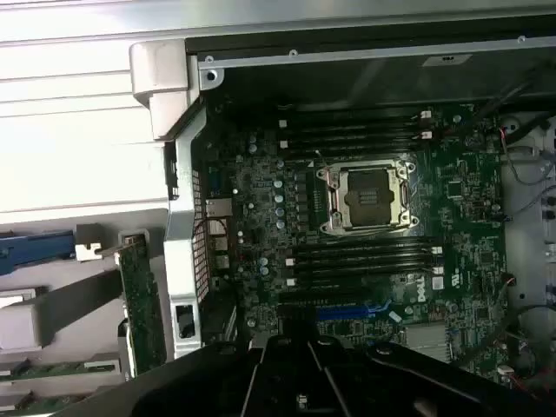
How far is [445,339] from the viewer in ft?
1.161

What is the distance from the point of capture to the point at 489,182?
0.357 metres

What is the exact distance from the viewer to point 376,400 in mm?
76

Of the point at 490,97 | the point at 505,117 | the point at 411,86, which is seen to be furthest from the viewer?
the point at 505,117

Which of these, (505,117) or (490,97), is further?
(505,117)

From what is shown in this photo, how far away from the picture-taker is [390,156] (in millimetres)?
354

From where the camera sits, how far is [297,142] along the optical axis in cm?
35.2

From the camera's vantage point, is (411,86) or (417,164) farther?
(417,164)

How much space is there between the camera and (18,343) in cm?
22.8

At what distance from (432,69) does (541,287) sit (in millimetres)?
275

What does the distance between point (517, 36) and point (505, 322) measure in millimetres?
287

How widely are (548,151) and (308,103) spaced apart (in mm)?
269

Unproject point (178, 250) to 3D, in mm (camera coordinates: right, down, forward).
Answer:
(-59, 23, 204)

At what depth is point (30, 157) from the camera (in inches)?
14.48

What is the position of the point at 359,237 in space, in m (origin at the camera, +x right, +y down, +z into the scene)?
(0.085, 0.026, 0.355)

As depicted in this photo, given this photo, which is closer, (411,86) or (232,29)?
(411,86)

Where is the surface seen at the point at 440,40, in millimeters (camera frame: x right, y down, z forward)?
(103, -108, 212)

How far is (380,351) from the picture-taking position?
4.02 inches

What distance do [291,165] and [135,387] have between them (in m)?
0.292

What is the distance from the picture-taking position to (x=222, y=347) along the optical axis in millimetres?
104

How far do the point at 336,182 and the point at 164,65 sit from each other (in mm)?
205

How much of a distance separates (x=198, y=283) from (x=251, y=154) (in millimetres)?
168

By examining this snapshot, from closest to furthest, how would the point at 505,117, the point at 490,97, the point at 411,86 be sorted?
1. the point at 411,86
2. the point at 490,97
3. the point at 505,117
